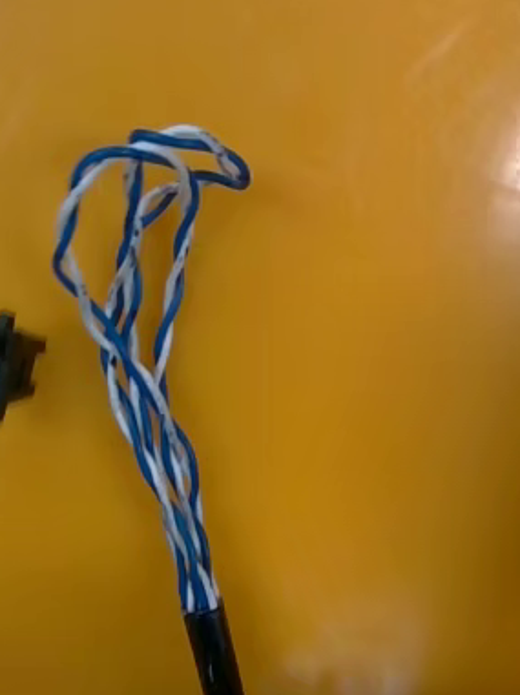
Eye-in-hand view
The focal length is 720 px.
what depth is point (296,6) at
about 9.6 centimetres
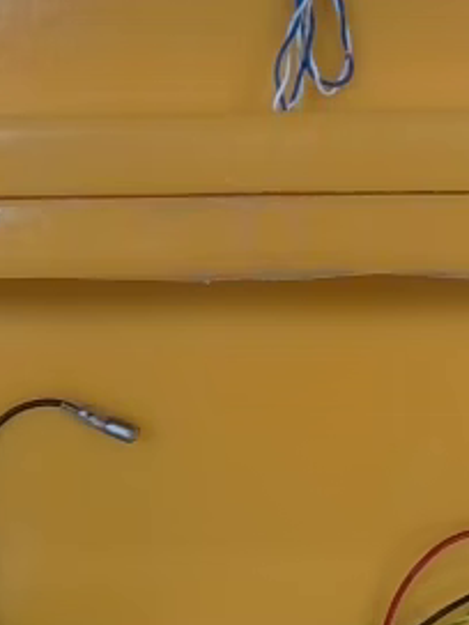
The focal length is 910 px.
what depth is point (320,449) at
about 24.9 centimetres
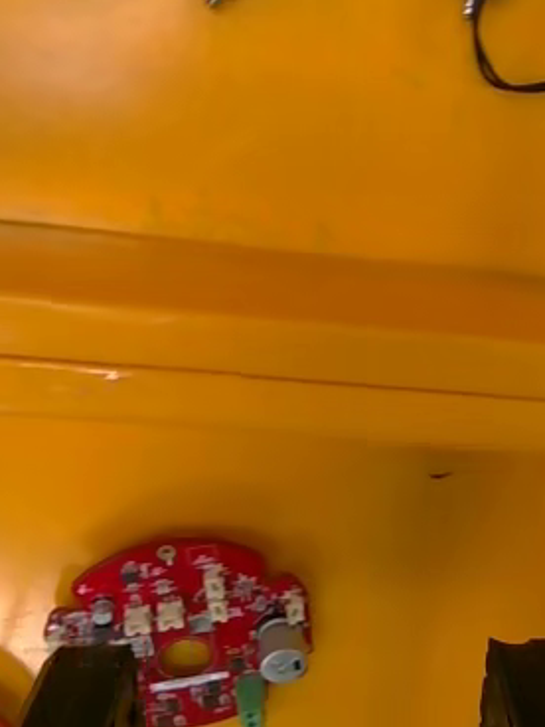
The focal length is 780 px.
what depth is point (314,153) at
about 24.1 centimetres
